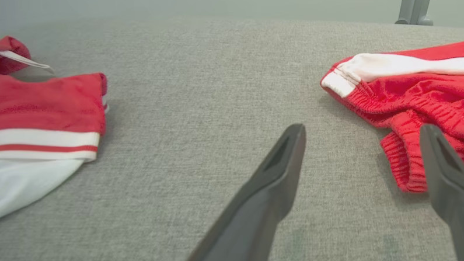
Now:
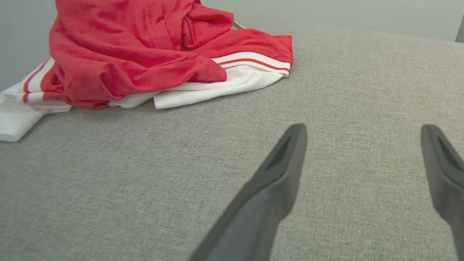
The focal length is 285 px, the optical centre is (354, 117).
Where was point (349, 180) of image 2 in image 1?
out of view
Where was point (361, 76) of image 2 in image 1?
[241, 131]
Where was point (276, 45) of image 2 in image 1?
[62, 104]
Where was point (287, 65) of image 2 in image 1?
[92, 139]
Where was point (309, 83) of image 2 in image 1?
[137, 167]
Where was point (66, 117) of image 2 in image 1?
out of view
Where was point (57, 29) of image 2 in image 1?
out of view
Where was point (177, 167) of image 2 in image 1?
out of view
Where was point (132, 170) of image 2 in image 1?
out of view
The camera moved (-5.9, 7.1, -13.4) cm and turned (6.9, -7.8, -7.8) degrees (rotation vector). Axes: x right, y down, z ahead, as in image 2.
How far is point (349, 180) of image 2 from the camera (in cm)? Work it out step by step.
Same point in image 1: out of view, so can't triangulate
Estimated depth ≈ 21.8 cm
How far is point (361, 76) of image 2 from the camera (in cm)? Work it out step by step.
Same point in image 1: (241, 131)
Lens distortion: small
With the camera's turn undone = (241, 131) rotated by (-6.9, 7.8, 7.8) degrees = (280, 152)
Disparity in x = 280 - 361 = -81 px
Pixels from centre = 280 - 354 = -74 px
Depth = (focal length × move right - pixels from centre × move ahead) / disparity = (285 × (-5.9) - (-74) × (-13.4)) / (-81) = (-1681.5 - 991.6) / (-81) = -2673.1 / (-81) = 33.0 cm
